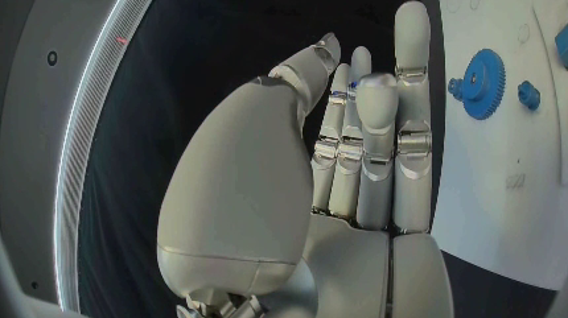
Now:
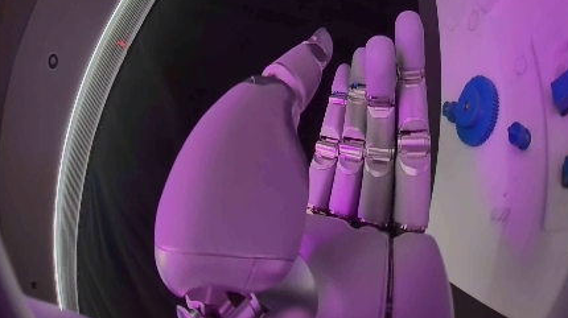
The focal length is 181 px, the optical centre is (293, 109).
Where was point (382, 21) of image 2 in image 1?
[384, 11]
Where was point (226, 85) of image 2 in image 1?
[227, 77]
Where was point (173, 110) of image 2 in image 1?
[174, 104]
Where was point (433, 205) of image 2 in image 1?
[442, 184]
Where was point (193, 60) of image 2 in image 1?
[194, 53]
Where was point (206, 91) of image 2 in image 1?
[207, 84]
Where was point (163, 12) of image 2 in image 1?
[162, 8]
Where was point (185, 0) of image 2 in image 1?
out of view
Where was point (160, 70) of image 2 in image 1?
[160, 65]
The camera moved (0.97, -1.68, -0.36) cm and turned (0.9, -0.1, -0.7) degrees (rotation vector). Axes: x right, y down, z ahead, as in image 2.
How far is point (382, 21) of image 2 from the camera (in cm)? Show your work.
Same point in image 1: (384, 11)
Lens distortion: too large to triangulate
Estimated depth ≈ 63.4 cm
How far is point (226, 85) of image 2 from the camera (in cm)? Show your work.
Same point in image 1: (227, 77)
Lens distortion: small
With the camera's turn undone = (227, 77) rotated by (-0.9, 0.1, 0.7) degrees = (228, 79)
Parallax in y = 79 - 85 = -6 px, too small to triangulate
Estimated depth ≈ 67.7 cm
